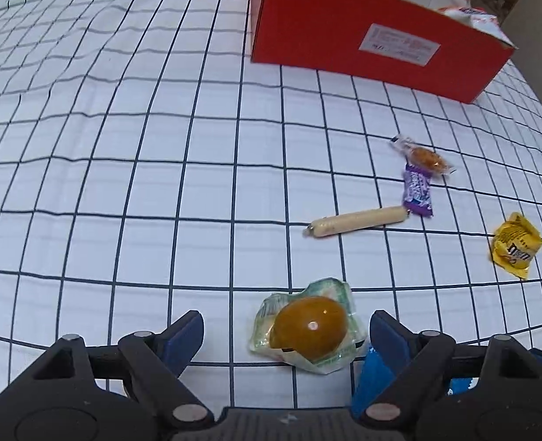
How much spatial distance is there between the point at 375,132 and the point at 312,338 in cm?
20.0

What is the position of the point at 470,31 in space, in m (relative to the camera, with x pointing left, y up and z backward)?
(-0.191, 0.189, -0.239)

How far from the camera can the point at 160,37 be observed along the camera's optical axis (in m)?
0.301

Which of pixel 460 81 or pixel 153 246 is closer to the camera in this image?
pixel 153 246

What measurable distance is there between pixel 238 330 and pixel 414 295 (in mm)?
128

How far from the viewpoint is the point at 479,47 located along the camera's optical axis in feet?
0.840

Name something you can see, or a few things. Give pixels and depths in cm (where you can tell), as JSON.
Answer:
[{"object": "clear-wrapped brown snack", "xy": [306, 329]}, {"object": "desk", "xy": [70, 163], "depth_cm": 21.9}, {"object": "purple candy", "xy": [417, 190], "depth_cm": 25.1}]

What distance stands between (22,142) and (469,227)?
0.403 metres

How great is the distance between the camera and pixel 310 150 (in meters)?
0.260

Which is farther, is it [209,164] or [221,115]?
[221,115]

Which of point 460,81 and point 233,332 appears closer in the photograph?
point 233,332

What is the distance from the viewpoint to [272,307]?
0.595 ft

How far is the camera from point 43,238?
190 millimetres

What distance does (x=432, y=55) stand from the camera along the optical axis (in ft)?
0.911

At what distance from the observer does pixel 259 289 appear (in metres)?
0.203

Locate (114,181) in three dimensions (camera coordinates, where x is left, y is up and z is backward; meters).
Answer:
(0.114, 0.029, -0.219)

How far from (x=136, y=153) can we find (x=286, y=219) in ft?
0.407

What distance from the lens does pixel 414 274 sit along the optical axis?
0.742 feet
